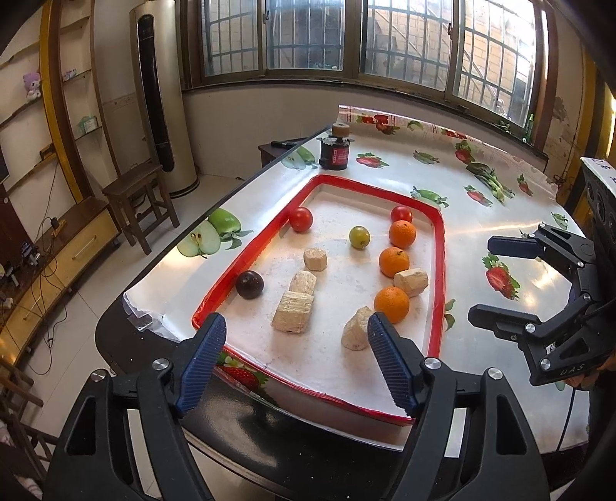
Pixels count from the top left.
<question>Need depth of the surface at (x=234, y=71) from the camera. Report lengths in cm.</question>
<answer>152.6</answer>
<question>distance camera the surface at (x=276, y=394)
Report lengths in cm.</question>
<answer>16.3</answer>
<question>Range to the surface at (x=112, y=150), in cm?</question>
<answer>130.2</answer>
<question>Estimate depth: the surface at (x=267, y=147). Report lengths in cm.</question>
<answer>131.1</answer>
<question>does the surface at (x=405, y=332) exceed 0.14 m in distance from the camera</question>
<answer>Yes</answer>
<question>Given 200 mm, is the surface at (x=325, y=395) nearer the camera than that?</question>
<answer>Yes</answer>
